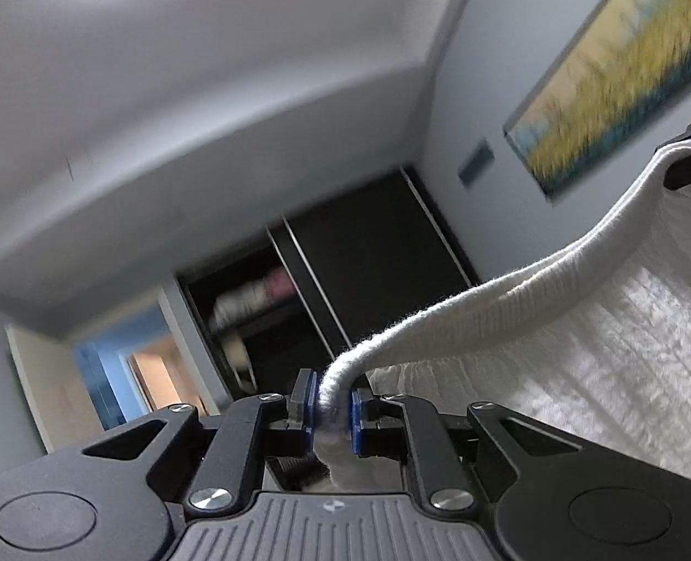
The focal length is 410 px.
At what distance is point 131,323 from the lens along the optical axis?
2706mm

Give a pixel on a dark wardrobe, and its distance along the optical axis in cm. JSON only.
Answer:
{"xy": [330, 289], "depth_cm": 239.2}

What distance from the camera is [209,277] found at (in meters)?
2.578

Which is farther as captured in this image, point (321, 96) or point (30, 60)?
point (321, 96)

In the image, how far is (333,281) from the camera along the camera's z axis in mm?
2403

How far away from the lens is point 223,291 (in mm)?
2569

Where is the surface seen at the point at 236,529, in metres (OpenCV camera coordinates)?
(-0.017, 0.040, 0.054)

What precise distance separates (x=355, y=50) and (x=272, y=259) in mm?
1398

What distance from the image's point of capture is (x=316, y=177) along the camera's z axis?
8.294 feet

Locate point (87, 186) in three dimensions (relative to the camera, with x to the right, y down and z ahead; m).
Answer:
(-1.272, -0.464, 1.653)

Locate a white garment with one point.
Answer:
(661, 365)

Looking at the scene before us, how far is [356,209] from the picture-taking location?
98.80 inches

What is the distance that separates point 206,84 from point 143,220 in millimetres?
850

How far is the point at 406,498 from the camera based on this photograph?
2.46 inches

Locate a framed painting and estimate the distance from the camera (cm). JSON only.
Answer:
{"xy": [638, 52], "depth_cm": 80.2}

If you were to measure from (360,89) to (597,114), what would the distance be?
121.1cm

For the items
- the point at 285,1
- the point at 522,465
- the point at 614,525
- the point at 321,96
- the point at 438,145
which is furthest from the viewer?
the point at 438,145

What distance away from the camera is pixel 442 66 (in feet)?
5.855

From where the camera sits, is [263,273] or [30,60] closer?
[30,60]

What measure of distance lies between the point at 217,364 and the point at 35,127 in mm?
1765
